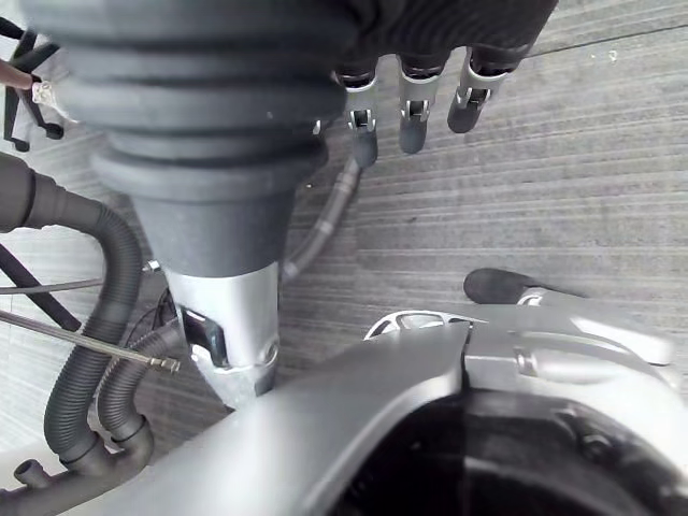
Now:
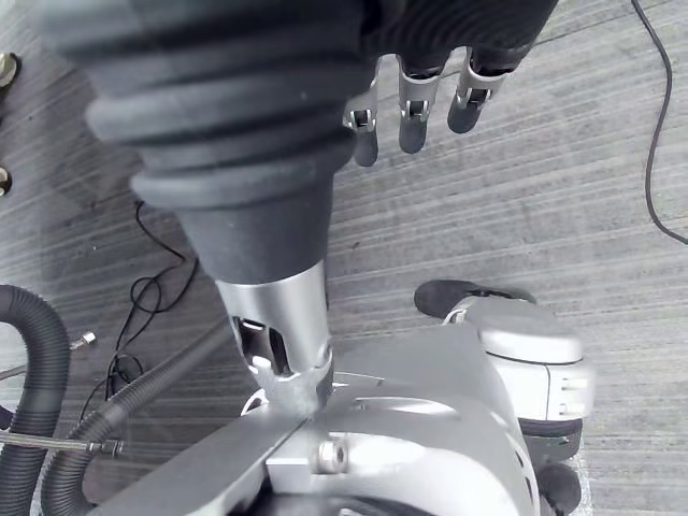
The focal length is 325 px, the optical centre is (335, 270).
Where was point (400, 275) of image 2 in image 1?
[453, 258]
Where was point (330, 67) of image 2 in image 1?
on the gripper
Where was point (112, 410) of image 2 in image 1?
[169, 333]
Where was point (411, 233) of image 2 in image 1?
[473, 217]
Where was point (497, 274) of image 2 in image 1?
[558, 273]
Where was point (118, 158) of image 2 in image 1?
hidden
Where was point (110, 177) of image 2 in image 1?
hidden
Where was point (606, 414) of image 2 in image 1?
hidden
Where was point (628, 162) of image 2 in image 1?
out of view
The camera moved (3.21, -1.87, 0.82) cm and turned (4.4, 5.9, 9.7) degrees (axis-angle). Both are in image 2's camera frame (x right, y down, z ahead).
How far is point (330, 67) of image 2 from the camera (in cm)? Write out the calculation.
Match in image 1: it moves with the camera, so can't triangulate
Depth ≈ 5.1 cm
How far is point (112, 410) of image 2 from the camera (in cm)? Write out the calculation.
Match in image 1: (169, 333)
Lens distortion: small
Corrected for the turn = (169, 333) rotated by (-4.4, -5.9, -9.7) degrees = (137, 396)
Disparity in x = 137 - 112 = 25 px
Pixels from centre = 137 - 335 = -198 px
Depth = (focal length × move right - pixels from centre × move ahead) / disparity = (325 × 3.21 - (-198) × 0.82) / 25 = (1043.25 - (-162.36)) / 25 = 1205.61 / 25 = 48.2 cm
